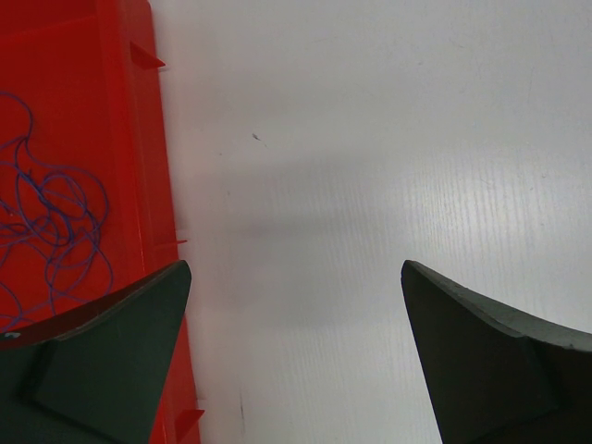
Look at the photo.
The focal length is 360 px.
distance from camera to the point at [329, 34]?
Answer: 27.8 centimeters
Compute the norm of the vector from the point at [515, 65] to the point at [420, 429].
Answer: 28.1 centimeters
Which one is closer up, the point at [124, 322] or the point at [515, 65]?
Answer: The point at [124, 322]
Please report the distance between the lens and the point at [154, 188].
Answer: 27.4 centimeters
Looking at this photo, what's the depth of the point at [439, 182]?
Answer: 26.8 centimeters
How far does the camera sit from the point at [420, 429]?
Answer: 28.2 centimeters
